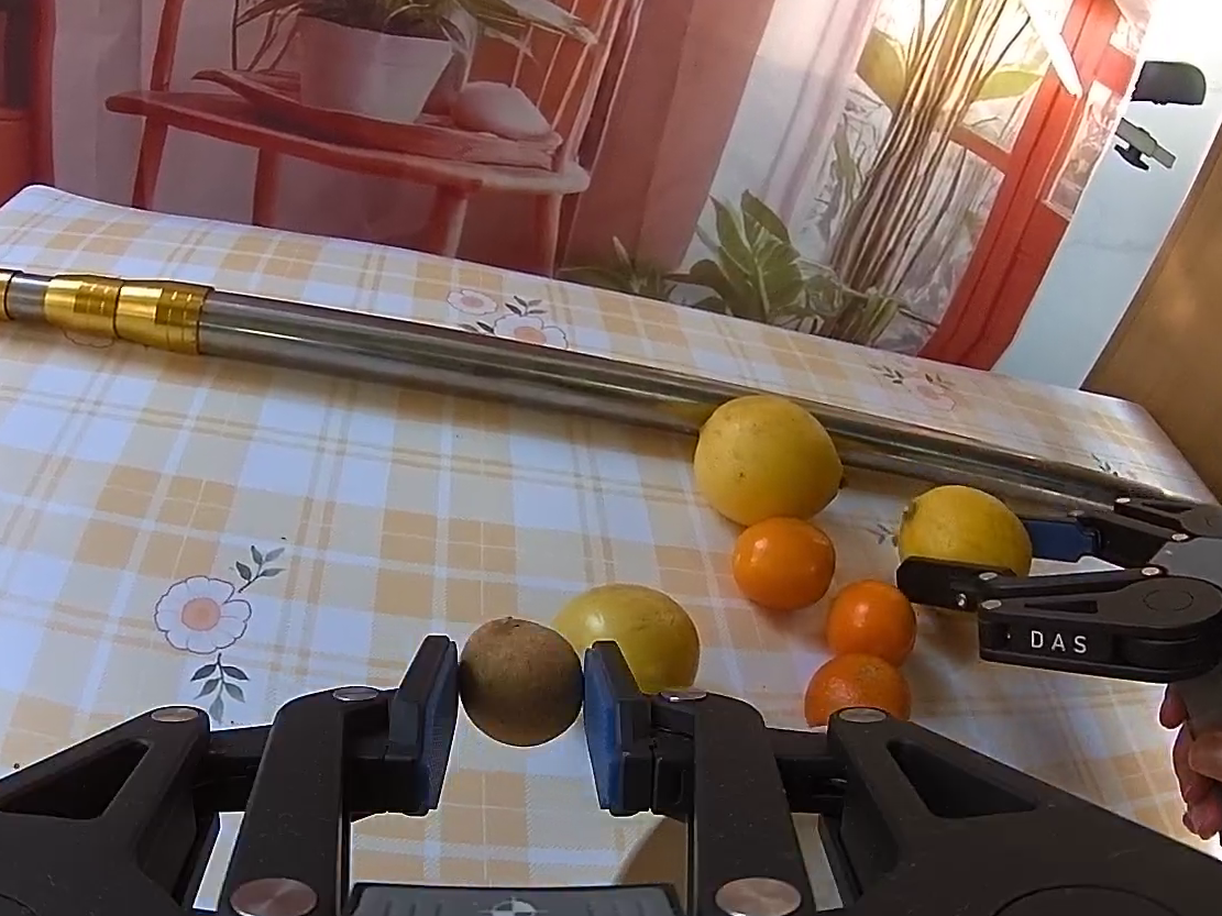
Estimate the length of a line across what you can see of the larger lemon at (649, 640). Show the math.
Physical span ≈ 4.2 cm
Edge pixels: (575, 597), (697, 667)
Span in the image = √((697 - 575)² + (667 - 597)²) = 141 px
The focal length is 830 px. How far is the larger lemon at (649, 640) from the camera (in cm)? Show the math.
Distance = focal length · physical span / span in the image = 830 · 4.2 / 141 = 24.7 cm
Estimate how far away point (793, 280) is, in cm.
77.2
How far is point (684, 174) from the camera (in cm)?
72.0
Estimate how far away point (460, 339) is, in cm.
35.0
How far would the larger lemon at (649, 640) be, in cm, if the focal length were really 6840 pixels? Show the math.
Distance = focal length · physical span / span in the image = 6840 · 4.2 / 141 = 203.7 cm
